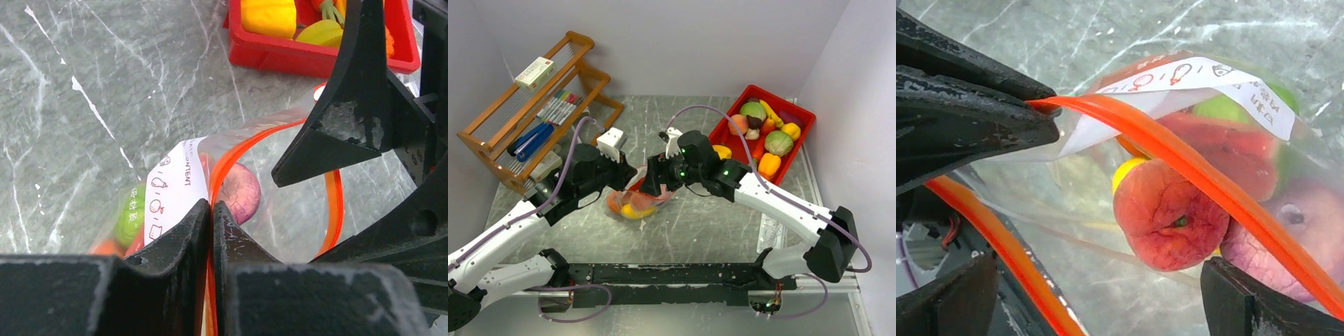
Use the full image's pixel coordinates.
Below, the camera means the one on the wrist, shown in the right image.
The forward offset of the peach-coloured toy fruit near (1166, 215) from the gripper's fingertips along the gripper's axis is 61 millimeters.
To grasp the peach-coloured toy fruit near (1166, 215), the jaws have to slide right.
